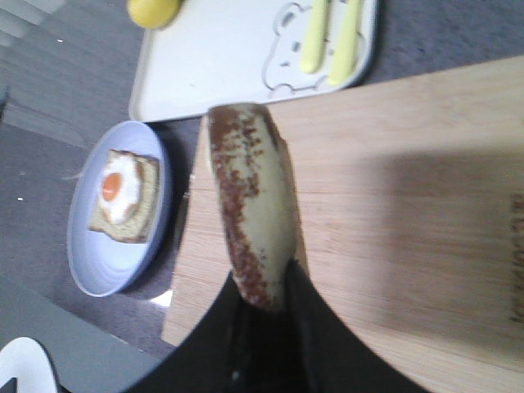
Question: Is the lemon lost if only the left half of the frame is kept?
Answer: no

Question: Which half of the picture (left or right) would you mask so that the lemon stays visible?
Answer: right

